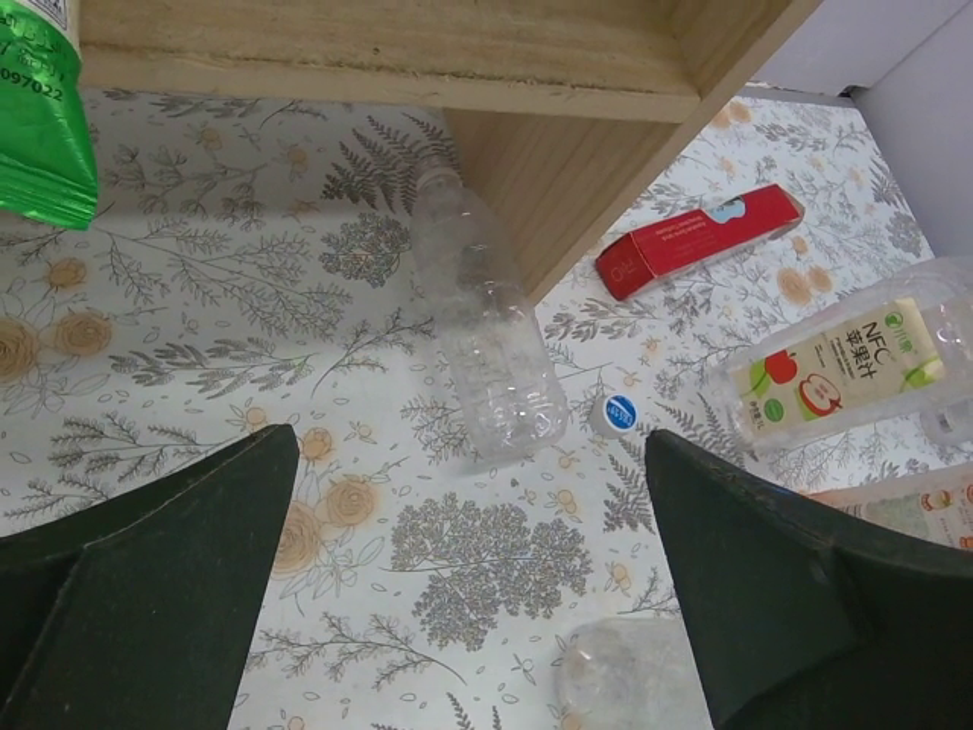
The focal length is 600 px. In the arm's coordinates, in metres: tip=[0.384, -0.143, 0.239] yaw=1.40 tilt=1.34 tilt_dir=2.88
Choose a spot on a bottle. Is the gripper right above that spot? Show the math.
Bottle: pixel (502, 368)
Spot straight below the gripper: (332, 558)
Offset right in the image ≈ 0.092 m
Offset up in the image ≈ 0.120 m
Image right, in the arm's axes = (cos(yaw), sin(yaw)) = (cos(1.40), sin(1.40)) = (0.170, 0.985)
Image up, in the arm's axes = (-sin(yaw), cos(yaw)) = (-0.985, 0.170)
Move = offset right · image right + offset up · image up = 0.092 · (0.170, 0.985) + 0.120 · (-0.985, 0.170) = (-0.103, 0.111) m
Target = tip + move = (0.384, -0.143) + (-0.103, 0.111) = (0.281, -0.032) m
Length of the move = √((-0.103)² + 0.111²) = 0.151 m
Lined up (within 0.02 m)? 0.151 ≥ 0.02, so no
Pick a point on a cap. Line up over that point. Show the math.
Cap: pixel (613, 417)
Spot straight below the gripper: (332, 558)
Offset right in the image ≈ 0.179 m
Offset up in the image ≈ 0.102 m
Image right, in the arm's axes = (cos(yaw), sin(yaw)) = (cos(1.40), sin(1.40)) = (0.170, 0.985)
Image up, in the arm's axes = (-sin(yaw), cos(yaw)) = (-0.985, 0.170)
Move = offset right · image right + offset up · image up = 0.179 · (0.170, 0.985) + 0.102 · (-0.985, 0.170) = (-0.070, 0.194) m
Target = tip + move = (0.384, -0.143) + (-0.070, 0.194) = (0.314, 0.051) m
Length of the move = √((-0.070)² + 0.194²) = 0.206 m
Lined up before the move (within 0.02 m)? 0.206 ≥ 0.02, so no
